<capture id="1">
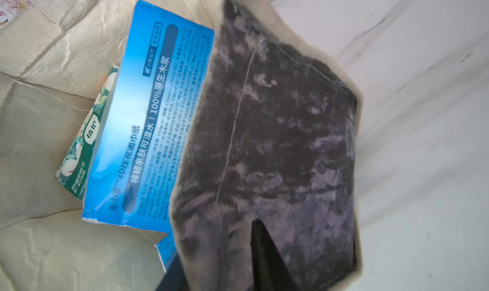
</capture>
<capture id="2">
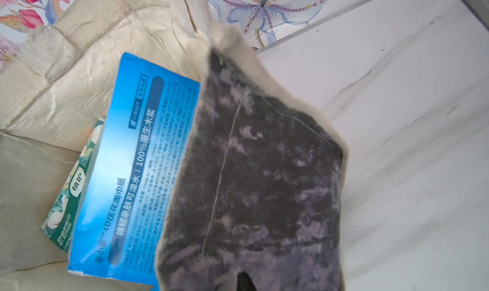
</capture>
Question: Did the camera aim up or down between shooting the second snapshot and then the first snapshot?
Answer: down

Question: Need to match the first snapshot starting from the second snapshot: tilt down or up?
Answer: down

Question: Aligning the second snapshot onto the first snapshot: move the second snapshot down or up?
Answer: up

